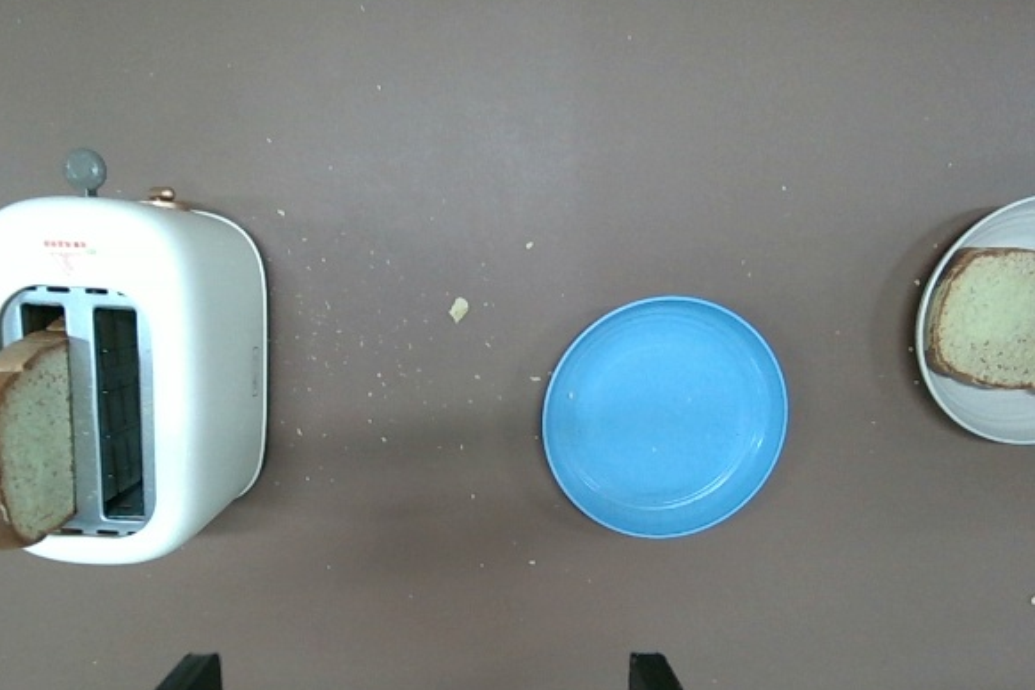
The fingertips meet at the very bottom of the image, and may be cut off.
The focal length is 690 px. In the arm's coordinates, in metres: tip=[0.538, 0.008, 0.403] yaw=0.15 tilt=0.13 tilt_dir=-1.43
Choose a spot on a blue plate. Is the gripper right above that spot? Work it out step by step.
Blue plate: at (665, 399)
Where the gripper would land: (459, 375)
Offset right in the image ≈ 0.170 m
Offset up in the image ≈ -0.023 m
Image right, in the arm's axes = (cos(yaw), sin(yaw)) = (cos(0.15), sin(0.15)) = (0.989, 0.149)
Image up, in the arm's axes = (-sin(yaw), cos(yaw)) = (-0.149, 0.989)
Move = offset right · image right + offset up · image up = 0.170 · (0.989, 0.149) + (-0.023) · (-0.149, 0.989) = (0.172, 0.003) m
Goal = tip + move = (0.538, 0.008) + (0.172, 0.003) = (0.710, 0.011) m
Distance to move = √(0.172² + 0.003²) = 0.172 m
Lined up (within 0.02 m)? 0.172 ≥ 0.02, so no
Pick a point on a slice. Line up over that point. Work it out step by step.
Slice: at (13, 436)
Where the gripper would land: (459, 375)
Offset right in the image ≈ -0.224 m
Offset up in the image ≈ 0.013 m, after correcting for the viewing angle (in raw pixels, the point is below the landing spot)
Image right, in the arm's axes = (cos(yaw), sin(yaw)) = (cos(0.15), sin(0.15)) = (0.989, 0.149)
Image up, in the arm's axes = (-sin(yaw), cos(yaw)) = (-0.149, 0.989)
Move = offset right · image right + offset up · image up = -0.224 · (0.989, 0.149) + 0.013 · (-0.149, 0.989) = (-0.223, -0.021) m
Goal = tip + move = (0.538, 0.008) + (-0.223, -0.021) = (0.315, -0.013) m
Distance to move = √((-0.223)² + (-0.021)²) = 0.224 m
Lined up before the move (within 0.02 m)? 0.224 ≥ 0.02, so no
